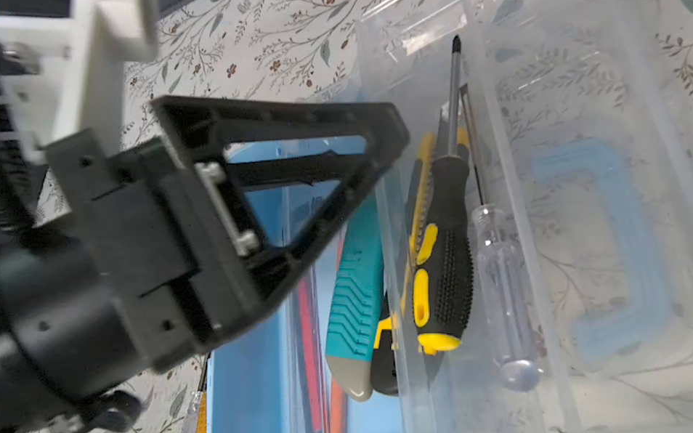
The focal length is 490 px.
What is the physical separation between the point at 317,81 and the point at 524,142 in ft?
0.766

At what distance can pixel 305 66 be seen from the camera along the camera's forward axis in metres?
0.519

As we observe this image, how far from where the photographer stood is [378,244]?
283mm

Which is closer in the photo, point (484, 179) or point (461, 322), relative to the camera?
point (461, 322)

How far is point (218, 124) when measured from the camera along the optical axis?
0.492 ft

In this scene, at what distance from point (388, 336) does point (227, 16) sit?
0.517m

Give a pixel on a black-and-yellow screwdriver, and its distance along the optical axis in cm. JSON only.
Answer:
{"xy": [442, 240], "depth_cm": 21.0}

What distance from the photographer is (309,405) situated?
14.44 inches

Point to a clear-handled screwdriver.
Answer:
[505,285]

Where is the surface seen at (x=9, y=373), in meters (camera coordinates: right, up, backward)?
(-0.098, -0.044, -0.148)

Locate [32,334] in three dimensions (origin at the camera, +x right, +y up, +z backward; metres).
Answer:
(-0.092, -0.033, -0.149)

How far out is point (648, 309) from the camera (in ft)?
0.870

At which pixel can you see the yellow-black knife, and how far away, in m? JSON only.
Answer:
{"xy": [387, 338], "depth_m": 0.252}

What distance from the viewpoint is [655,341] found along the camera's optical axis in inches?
10.16

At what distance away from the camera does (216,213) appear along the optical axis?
0.474 ft

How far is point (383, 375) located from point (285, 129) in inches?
5.47

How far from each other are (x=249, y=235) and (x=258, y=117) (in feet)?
0.116

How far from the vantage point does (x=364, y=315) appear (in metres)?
0.270

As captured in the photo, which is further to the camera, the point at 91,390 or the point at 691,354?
the point at 691,354

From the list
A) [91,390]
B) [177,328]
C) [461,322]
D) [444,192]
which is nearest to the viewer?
[177,328]
